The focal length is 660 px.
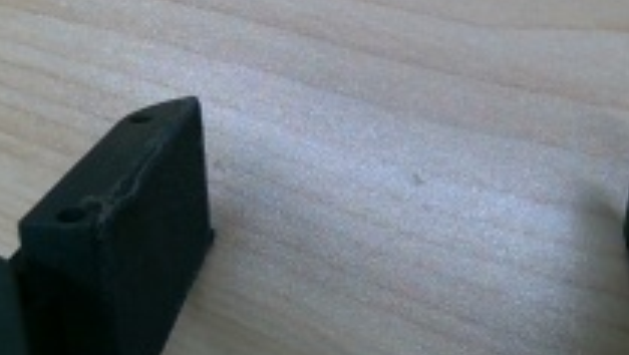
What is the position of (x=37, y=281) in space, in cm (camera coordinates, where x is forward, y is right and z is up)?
(6.7, -2.7, -1.0)

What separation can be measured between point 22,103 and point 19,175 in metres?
0.01

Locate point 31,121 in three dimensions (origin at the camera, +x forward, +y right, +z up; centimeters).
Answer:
(11.8, -4.9, 1.0)

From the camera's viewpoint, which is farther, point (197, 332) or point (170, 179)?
point (197, 332)

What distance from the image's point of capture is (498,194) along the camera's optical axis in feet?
0.35

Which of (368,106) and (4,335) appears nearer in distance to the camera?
(4,335)

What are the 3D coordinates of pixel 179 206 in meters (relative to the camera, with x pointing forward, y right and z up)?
(0.084, -0.017, -0.003)

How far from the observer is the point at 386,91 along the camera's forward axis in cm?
11.6

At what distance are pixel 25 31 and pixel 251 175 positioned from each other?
0.177 ft

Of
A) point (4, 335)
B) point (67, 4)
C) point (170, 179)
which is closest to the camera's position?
point (4, 335)

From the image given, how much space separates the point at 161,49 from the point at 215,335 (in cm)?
5.4

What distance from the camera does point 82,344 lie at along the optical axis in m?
0.07

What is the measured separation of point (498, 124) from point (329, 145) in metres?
0.03

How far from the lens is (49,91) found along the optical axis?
0.395 ft

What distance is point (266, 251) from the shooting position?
0.11 m

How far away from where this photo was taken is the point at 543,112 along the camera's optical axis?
0.368 feet

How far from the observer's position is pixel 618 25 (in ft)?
0.39

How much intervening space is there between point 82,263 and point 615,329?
0.08 metres

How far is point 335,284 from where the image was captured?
4.06 inches

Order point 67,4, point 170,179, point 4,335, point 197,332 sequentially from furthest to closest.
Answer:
point 67,4 → point 197,332 → point 170,179 → point 4,335

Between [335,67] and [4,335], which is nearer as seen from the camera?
[4,335]

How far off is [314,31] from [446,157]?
35 mm

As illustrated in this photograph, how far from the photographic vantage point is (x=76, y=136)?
0.381ft
